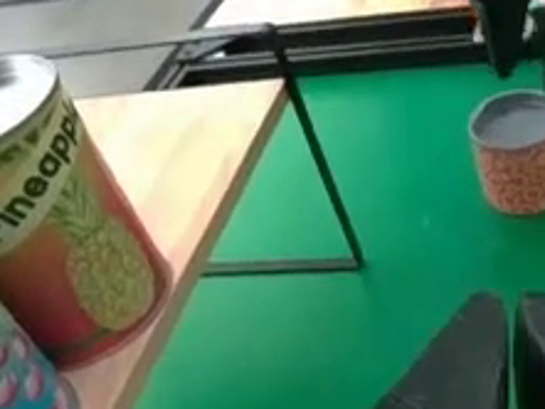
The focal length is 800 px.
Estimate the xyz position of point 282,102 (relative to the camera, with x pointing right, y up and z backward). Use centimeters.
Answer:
(0.7, 5.5, -43.8)

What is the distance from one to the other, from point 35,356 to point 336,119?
0.420m

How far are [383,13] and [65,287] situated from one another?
534 mm

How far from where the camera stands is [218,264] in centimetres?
57.8

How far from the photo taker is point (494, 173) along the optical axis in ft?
1.644

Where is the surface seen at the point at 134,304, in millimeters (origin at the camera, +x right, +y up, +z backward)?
(-50, -38, -320)

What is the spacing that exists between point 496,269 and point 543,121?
3.95 inches

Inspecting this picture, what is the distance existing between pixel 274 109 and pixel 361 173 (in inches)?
7.35

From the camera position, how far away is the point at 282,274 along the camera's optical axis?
548 millimetres

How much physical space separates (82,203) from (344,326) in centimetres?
23.9

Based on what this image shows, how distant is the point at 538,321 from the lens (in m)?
0.091

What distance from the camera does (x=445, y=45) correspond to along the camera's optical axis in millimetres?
679

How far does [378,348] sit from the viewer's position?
1.543 feet

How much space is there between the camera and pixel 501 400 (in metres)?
0.071

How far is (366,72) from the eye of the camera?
709 mm

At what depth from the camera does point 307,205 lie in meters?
0.594

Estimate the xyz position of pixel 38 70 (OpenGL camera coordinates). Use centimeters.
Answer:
(-7.9, 4.7, -29.9)
